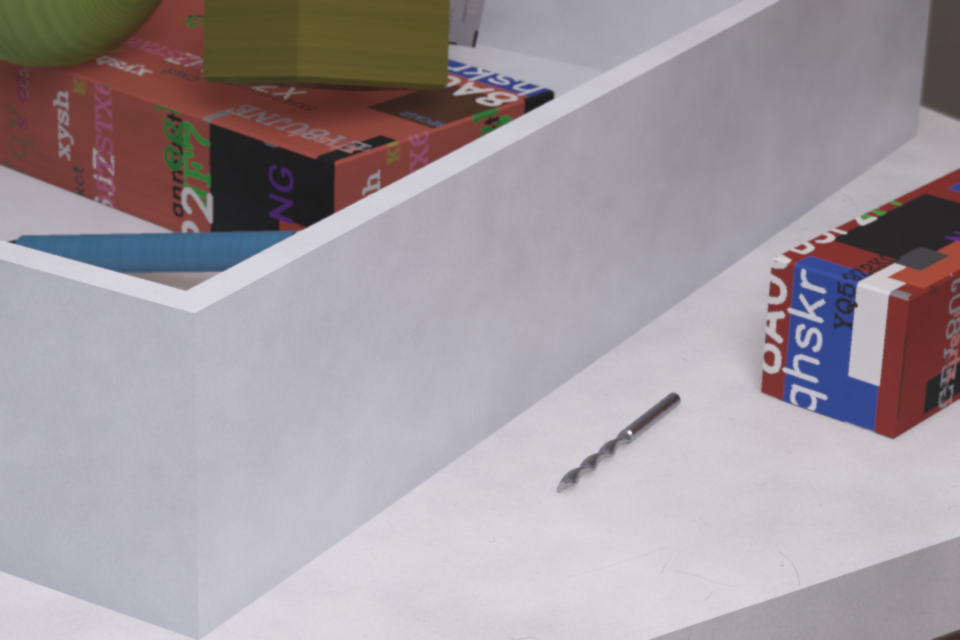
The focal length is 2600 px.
When the surface at (255, 157) and the surface at (189, 414) are compared by camera distance, the farther is the surface at (255, 157).
Between the surface at (461, 570) and the surface at (580, 257), the distance is 0.12 meters.
The real-world distance between the surface at (622, 254) and the surface at (282, 165) is approximately 0.10 meters.
In camera coordinates, the surface at (859, 447) has a depth of 0.65 meters.
The camera depth at the surface at (461, 570) is 0.58 meters.
